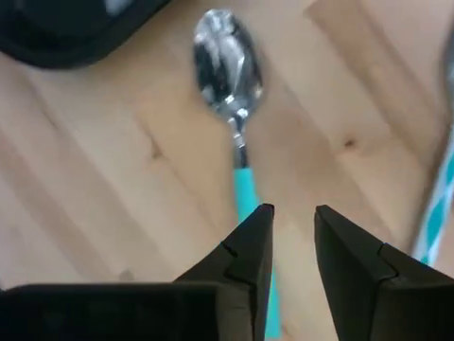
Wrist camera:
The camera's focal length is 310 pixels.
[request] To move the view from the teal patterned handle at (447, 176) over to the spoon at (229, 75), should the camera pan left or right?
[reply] Left.
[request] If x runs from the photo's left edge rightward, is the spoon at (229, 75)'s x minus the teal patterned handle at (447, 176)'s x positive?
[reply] No.
